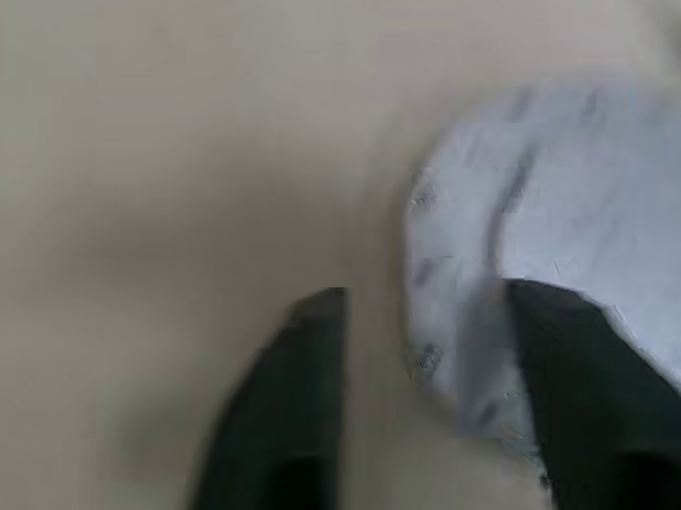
Input: What is the depth value of the housing seen at 592,251?
Output: 116 millimeters
Input: Which is at less depth: the surface at 341,405 or the surface at 24,297?
Output: the surface at 341,405
Input: What's the range from the camera to the surface at 354,217?
Output: 136 millimeters
Input: How far does the camera sit from the surface at 591,148?
Output: 120 millimeters
Input: how far away is the surface at 288,210 from the surface at 591,148
Output: 71 millimeters
Input: How far away from the viewer does the surface at 120,195 sit?
Output: 126 millimeters
